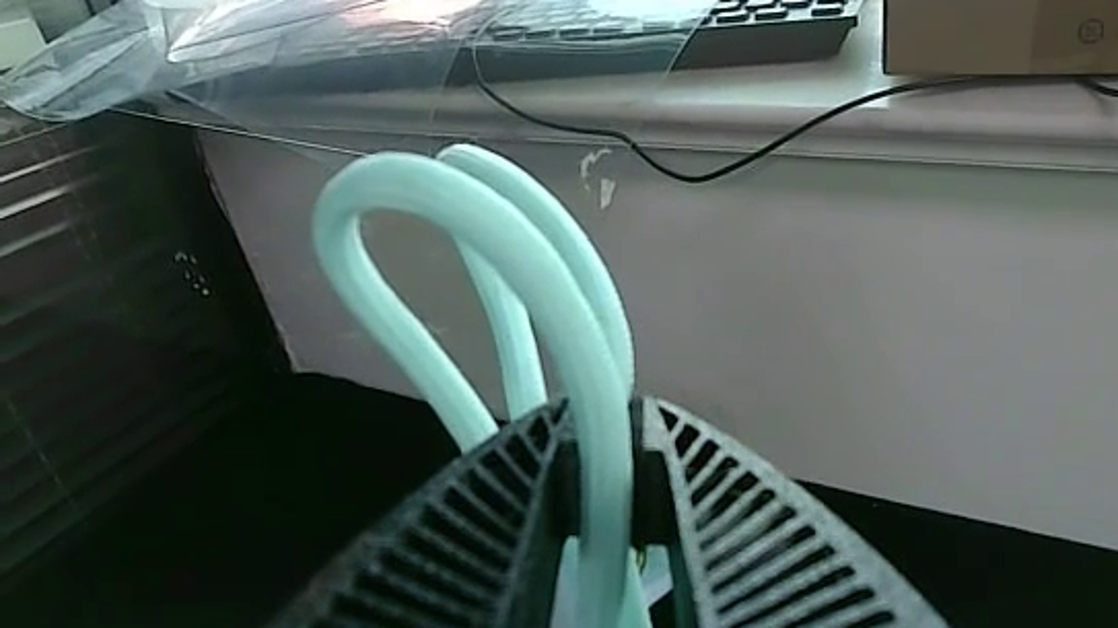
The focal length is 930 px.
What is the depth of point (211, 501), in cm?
67.4
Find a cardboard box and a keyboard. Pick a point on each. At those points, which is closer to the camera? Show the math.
Cardboard box: at (958, 19), depth ~ 37.7 cm
Keyboard: at (779, 15), depth ~ 44.3 cm
Depths: 37.7 < 44.3
Closer to the camera: cardboard box
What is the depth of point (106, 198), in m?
0.635
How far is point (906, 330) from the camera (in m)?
0.467
